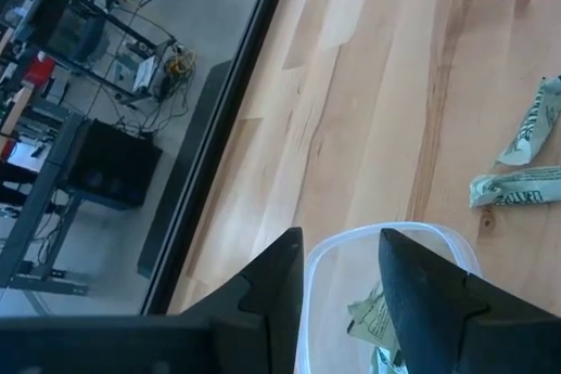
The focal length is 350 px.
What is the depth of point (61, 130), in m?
2.288
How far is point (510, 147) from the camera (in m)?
0.185
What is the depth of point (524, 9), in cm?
21.8
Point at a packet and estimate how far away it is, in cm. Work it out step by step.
Position in the image: (542, 115)
Edge pixels: (527, 111), (553, 125)
Size in the image = sqrt((553 - 527)^2 + (125 - 111)^2) = 30 px
Physical size: about 1.4 cm
Distance from the camera = focal length * physical size / size in the image = 350 * 1.4 / 30 = 16.3 cm
